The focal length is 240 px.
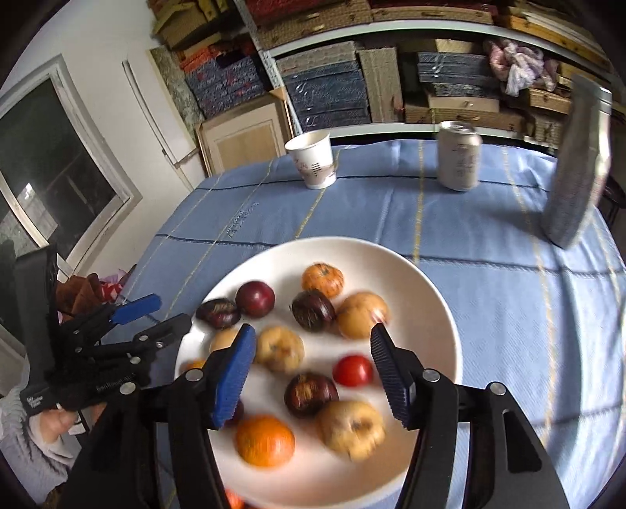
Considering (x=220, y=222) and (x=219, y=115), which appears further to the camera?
(x=219, y=115)

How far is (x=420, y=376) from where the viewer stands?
7.3 cm

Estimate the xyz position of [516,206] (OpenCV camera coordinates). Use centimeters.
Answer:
(28.1, -7.1, 24.2)

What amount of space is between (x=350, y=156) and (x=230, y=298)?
331 mm

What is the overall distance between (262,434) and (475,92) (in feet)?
4.192

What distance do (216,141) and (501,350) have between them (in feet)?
5.039

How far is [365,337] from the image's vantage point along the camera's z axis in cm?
18.1

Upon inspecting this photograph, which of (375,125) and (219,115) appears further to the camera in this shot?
(219,115)

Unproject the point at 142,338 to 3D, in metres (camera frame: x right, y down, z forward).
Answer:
(-0.122, 0.058, 0.133)

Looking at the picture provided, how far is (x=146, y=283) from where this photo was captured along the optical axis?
0.371 metres

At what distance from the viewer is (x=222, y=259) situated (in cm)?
34.8

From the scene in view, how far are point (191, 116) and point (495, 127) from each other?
5.672 feet

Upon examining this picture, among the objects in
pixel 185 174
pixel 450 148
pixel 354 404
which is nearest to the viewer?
pixel 354 404

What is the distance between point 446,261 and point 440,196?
11.8cm

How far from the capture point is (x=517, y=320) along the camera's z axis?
16.0cm

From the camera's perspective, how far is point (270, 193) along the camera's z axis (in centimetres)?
43.8

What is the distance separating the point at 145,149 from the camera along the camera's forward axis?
1.043 m

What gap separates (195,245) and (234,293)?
0.201 m

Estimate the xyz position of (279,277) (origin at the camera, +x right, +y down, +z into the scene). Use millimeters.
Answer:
(-37, 26, 264)

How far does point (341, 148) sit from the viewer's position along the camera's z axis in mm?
453

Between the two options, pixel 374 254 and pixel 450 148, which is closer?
pixel 374 254

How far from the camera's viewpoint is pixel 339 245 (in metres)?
0.248

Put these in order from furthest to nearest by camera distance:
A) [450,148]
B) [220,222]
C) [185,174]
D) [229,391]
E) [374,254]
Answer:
[185,174], [220,222], [450,148], [374,254], [229,391]
